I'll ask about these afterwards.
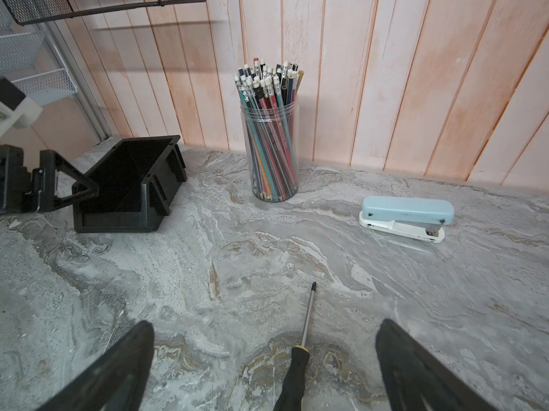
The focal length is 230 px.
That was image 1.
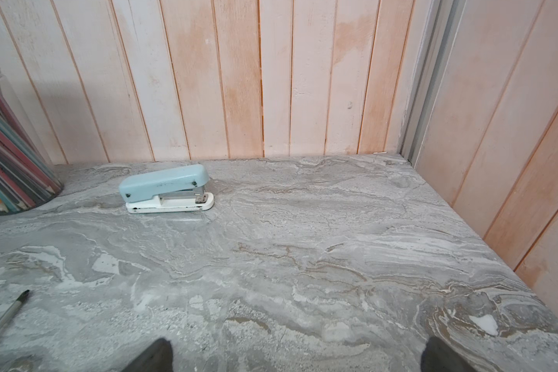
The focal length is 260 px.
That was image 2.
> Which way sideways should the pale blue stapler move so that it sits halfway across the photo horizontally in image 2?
right
